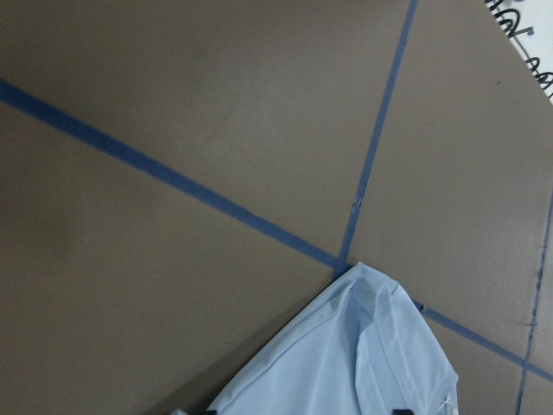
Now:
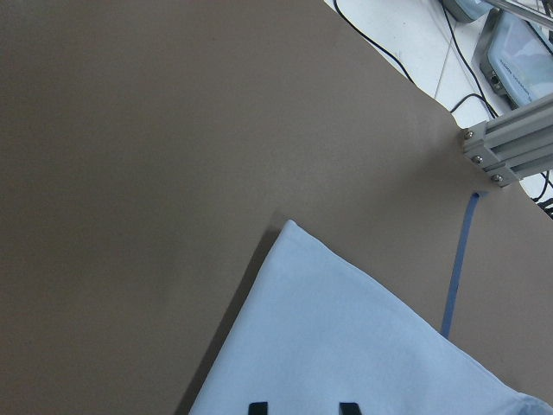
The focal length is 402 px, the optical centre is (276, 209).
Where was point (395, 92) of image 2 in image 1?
out of view
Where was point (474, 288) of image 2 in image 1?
[424, 44]
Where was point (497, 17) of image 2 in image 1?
out of view
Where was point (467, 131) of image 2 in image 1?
out of view
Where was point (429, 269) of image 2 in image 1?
[389, 16]
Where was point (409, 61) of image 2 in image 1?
out of view
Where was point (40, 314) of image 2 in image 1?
out of view
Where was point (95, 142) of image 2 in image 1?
out of view
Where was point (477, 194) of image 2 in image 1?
out of view
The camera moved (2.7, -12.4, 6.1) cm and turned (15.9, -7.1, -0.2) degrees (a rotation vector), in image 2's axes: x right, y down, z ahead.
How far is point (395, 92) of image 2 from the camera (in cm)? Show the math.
Match in image 1: out of view, so can't triangulate
Depth ≈ 37.5 cm
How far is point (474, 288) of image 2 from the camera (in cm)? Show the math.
Match in image 1: (424, 44)
Lens distortion: small
Corrected for the turn = (424, 44) rotated by (-15.9, 7.1, 0.2) degrees = (471, 159)
Disparity in y = 159 − 288 = -129 px
Pixels from centre = 159 − 209 = -50 px
Depth = (focal length × move down − pixels from centre × move ahead) ÷ disparity = (402 × (-12.4) − (-50) × 6.1) ÷ (-129) = (-4984.8 − (-305)) ÷ (-129) = -4679.8 ÷ (-129) = 36.3 cm
